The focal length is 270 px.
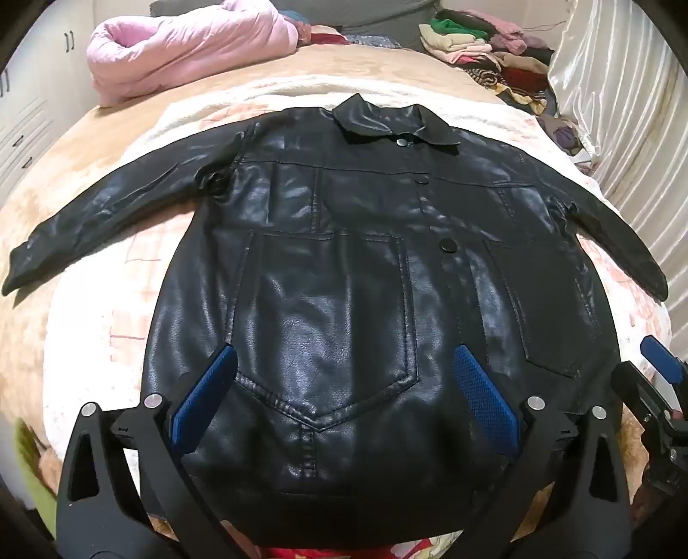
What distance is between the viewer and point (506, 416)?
6.1 cm

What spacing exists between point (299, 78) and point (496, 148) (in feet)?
1.513

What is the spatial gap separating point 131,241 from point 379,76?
78.7 centimetres

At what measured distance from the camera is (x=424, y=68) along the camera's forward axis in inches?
34.10

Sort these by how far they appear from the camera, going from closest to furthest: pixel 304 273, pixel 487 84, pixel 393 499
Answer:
pixel 393 499
pixel 304 273
pixel 487 84

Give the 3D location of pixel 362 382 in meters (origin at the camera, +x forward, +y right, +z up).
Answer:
(0.154, 0.011, -0.067)

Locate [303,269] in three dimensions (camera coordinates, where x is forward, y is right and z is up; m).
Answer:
(0.196, -0.030, 0.004)

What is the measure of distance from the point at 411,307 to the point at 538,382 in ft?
0.428

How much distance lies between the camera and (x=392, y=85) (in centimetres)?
54.6

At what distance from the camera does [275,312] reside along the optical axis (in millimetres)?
173

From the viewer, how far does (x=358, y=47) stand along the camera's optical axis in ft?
3.663

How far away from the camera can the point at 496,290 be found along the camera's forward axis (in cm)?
20.3

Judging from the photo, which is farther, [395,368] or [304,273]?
[304,273]

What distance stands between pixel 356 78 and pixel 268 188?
1.918 feet

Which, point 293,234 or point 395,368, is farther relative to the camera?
point 293,234

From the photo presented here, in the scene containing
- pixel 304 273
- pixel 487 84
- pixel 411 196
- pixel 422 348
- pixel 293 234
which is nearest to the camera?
pixel 422 348

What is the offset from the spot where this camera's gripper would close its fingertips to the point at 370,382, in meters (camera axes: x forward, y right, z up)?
(0.024, 0.017, -0.032)

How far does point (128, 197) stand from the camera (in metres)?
0.225

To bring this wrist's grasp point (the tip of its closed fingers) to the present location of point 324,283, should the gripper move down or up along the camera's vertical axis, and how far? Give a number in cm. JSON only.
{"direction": "up", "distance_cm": 2.8}

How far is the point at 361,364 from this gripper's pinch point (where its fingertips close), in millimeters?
39

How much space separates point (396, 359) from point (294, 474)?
9.9cm

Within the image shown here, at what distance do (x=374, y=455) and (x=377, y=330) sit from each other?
0.271ft

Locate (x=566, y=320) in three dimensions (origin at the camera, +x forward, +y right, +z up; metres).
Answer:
(0.191, 0.220, -0.045)

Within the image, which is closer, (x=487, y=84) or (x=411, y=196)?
(x=411, y=196)

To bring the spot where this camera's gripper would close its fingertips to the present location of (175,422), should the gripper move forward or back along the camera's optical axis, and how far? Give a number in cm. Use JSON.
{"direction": "back", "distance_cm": 7.2}

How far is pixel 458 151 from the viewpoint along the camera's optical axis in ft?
1.158

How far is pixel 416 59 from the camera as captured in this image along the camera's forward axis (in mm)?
1026
